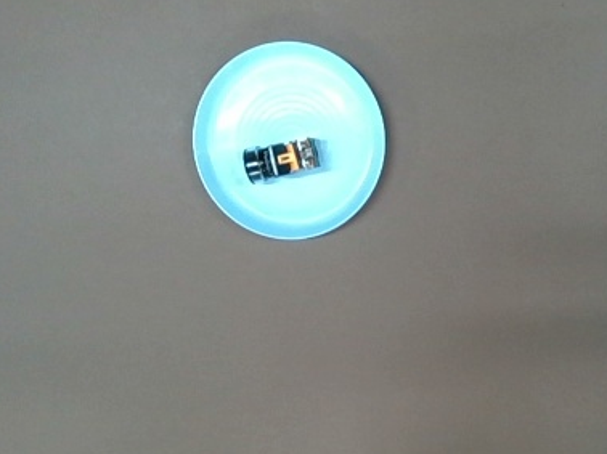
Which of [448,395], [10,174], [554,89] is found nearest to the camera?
[554,89]

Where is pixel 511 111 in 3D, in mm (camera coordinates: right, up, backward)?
(198, 110, -583)

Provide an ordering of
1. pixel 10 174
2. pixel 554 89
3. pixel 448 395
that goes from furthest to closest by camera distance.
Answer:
pixel 10 174, pixel 448 395, pixel 554 89

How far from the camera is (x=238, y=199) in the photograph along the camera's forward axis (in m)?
0.634

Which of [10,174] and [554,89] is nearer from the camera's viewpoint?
[554,89]

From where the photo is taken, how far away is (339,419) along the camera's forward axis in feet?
2.122

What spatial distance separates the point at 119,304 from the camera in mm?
674

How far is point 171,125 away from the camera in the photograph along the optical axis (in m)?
0.643

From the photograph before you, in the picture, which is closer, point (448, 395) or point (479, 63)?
point (479, 63)

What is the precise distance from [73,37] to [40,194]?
0.525ft

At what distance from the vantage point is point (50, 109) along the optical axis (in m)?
0.662

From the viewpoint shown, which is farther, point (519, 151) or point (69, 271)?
point (69, 271)

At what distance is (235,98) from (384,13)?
0.534 ft

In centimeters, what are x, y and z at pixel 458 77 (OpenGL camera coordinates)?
(14.8, 14.1, -58.9)

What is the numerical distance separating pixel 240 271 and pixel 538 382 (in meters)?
0.327

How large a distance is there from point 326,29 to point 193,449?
1.507 ft

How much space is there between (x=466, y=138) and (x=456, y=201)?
0.199 feet

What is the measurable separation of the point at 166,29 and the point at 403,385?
1.393ft

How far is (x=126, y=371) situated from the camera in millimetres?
681

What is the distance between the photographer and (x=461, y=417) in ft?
2.046

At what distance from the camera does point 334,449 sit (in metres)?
0.652

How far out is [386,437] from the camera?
64.0 cm

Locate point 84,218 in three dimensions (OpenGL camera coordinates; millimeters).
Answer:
(-222, 7, -669)
